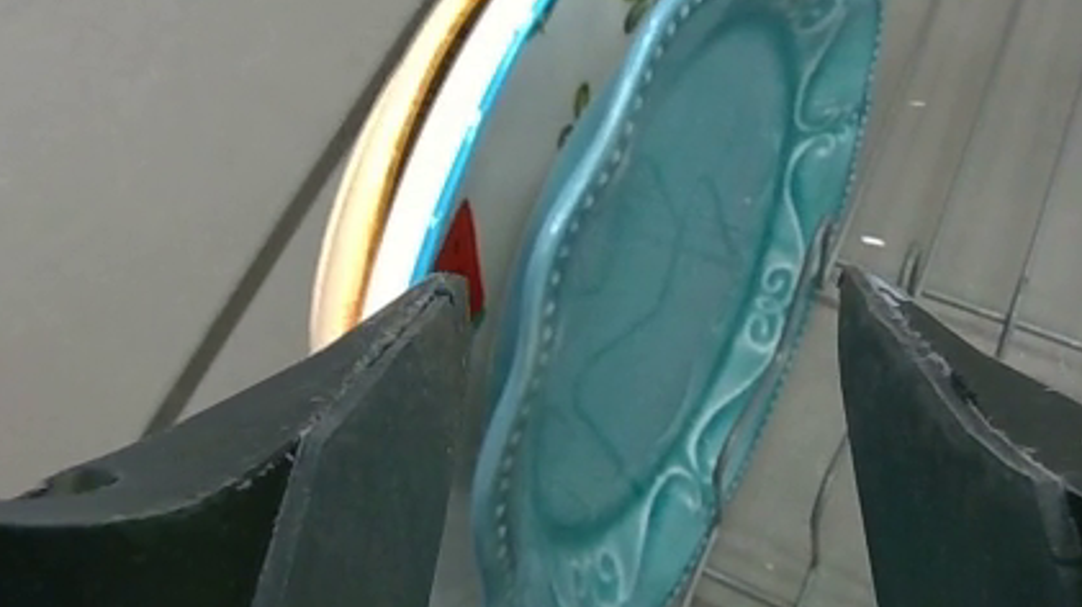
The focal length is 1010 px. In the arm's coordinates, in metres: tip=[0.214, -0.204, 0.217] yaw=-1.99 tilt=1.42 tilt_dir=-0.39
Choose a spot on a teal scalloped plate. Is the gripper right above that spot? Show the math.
Teal scalloped plate: at (661, 289)
Going straight down, the gripper lands at: (748, 553)
Offset right in the image ≈ -0.013 m
Offset up in the image ≈ 0.049 m
Image right, in the arm's axes = (cos(yaw), sin(yaw)) = (cos(-1.99), sin(-1.99)) = (-0.407, -0.913)
Image up, in the arm's axes = (-sin(yaw), cos(yaw)) = (0.913, -0.407)
Move = offset right × image right + offset up × image up = -0.013 × (-0.407, -0.913) + 0.049 × (0.913, -0.407) = (0.050, -0.008) m
New position = tip + move = (0.214, -0.204) + (0.050, -0.008) = (0.264, -0.212) m
Length of the move = √(0.050² + (-0.008)²) = 0.051 m
Lined up (within 0.02 m)? 0.051 ≥ 0.02, so no
